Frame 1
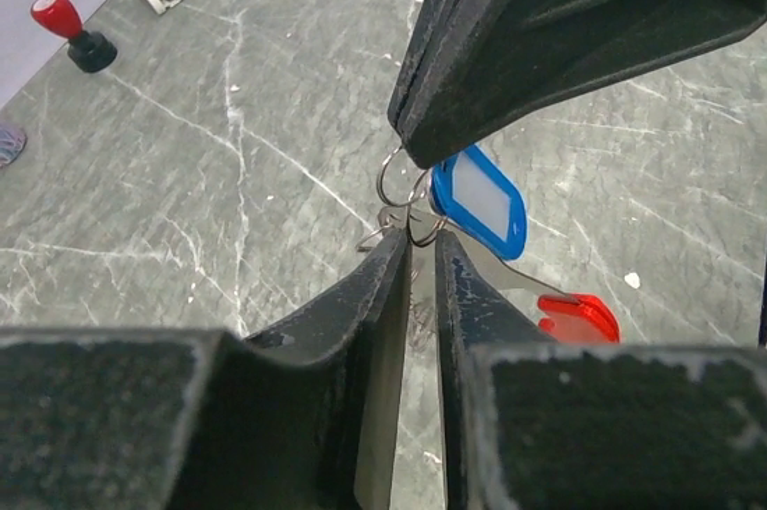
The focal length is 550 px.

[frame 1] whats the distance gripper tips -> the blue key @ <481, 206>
0.015 m
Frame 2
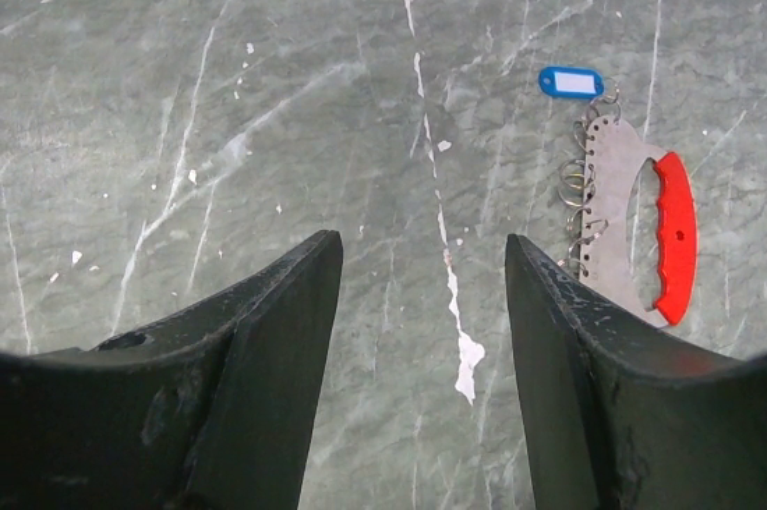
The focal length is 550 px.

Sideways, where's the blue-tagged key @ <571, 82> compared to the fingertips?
Right by 0.082 m
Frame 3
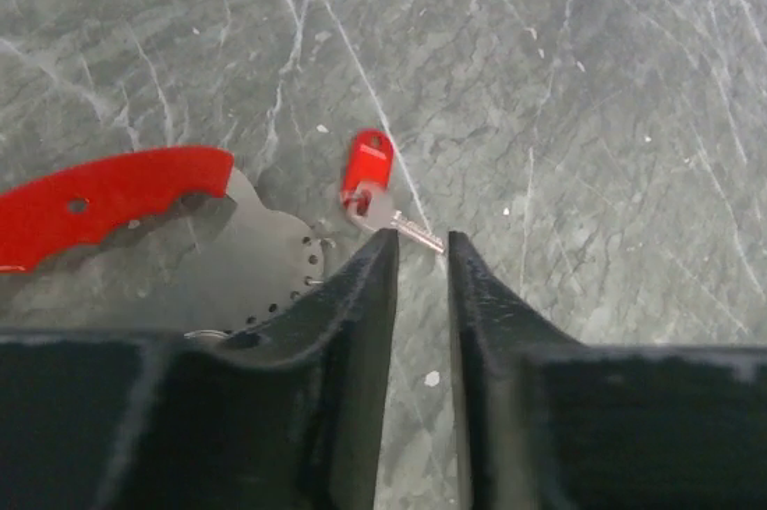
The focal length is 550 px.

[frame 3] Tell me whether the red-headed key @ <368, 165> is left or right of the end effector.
Left
